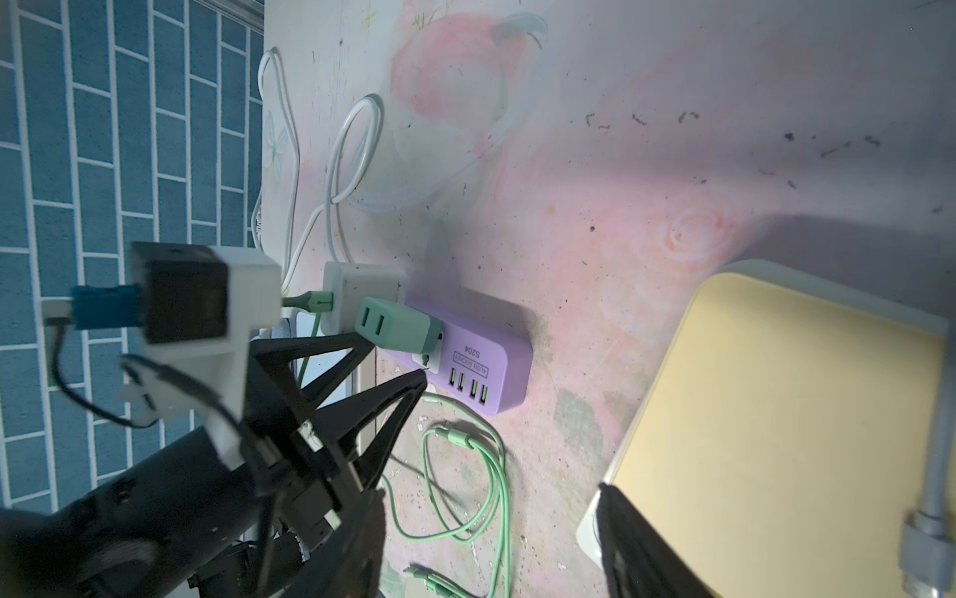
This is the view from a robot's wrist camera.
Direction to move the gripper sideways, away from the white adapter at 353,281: right.
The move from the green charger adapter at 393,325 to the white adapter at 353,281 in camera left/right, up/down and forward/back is 32 mm to the left, 29 mm up and 10 mm forward.
